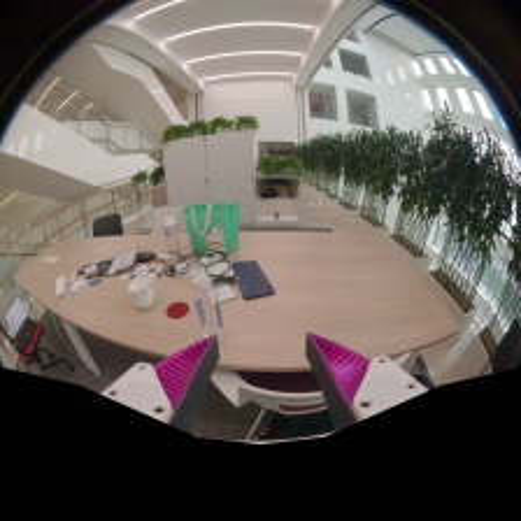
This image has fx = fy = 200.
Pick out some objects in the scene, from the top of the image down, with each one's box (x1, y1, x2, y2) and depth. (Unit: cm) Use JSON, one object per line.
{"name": "green potted plant", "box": [235, 116, 258, 133], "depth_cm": 280.0}
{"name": "green potted plant", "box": [209, 116, 235, 133], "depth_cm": 279.2}
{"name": "green potted plant", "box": [188, 121, 209, 137], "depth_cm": 276.7}
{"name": "green potted plant", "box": [163, 126, 188, 142], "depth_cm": 273.5}
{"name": "white cabinet", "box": [163, 130, 256, 223], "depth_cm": 304.8}
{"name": "green potted plant", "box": [256, 156, 279, 177], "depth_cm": 311.9}
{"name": "green potted plant", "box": [277, 156, 302, 177], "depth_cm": 313.6}
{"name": "green potted plant", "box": [149, 165, 165, 186], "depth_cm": 319.3}
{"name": "green potted plant", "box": [130, 170, 147, 188], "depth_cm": 304.7}
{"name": "black chair", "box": [93, 214, 123, 237], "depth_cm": 173.0}
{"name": "clear plastic bottle", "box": [163, 216, 181, 256], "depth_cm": 101.4}
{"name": "black cable", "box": [165, 251, 235, 286], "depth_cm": 97.6}
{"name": "dark blue keyboard", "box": [233, 260, 274, 300], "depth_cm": 83.9}
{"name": "red round coaster", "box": [165, 302, 188, 319], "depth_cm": 68.0}

